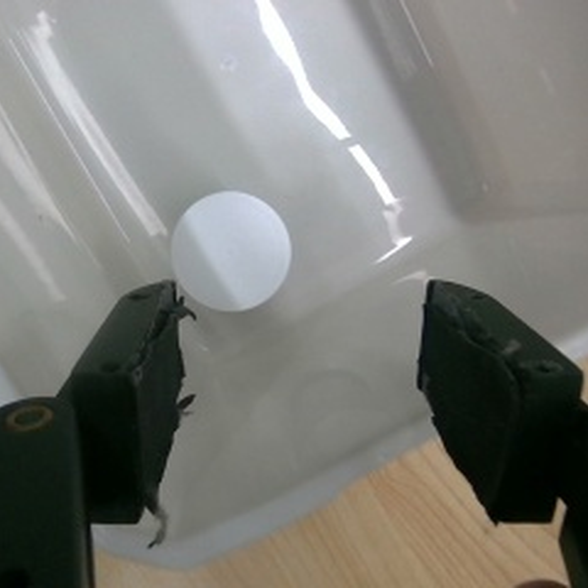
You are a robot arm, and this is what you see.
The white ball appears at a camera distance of 0.178 meters.
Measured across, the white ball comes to 0.040 meters.
